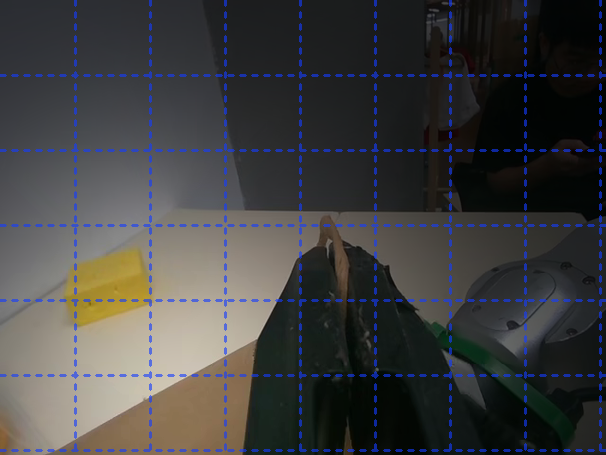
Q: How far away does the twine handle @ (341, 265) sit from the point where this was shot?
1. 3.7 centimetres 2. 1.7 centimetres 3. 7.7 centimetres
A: 3
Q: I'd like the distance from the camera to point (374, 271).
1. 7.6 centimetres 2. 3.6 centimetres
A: 1
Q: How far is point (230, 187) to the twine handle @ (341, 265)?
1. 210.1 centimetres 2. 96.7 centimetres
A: 2
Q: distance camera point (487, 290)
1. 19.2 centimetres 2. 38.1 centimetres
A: 1
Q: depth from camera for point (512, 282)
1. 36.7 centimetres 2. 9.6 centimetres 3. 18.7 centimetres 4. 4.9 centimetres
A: 3
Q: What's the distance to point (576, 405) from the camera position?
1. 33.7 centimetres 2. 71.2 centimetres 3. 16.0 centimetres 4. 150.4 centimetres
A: 3
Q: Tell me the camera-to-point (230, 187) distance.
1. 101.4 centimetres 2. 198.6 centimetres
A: 1
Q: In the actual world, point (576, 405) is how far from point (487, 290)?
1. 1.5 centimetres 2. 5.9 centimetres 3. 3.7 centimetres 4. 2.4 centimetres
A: 2
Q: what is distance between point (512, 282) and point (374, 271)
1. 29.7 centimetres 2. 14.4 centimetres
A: 2
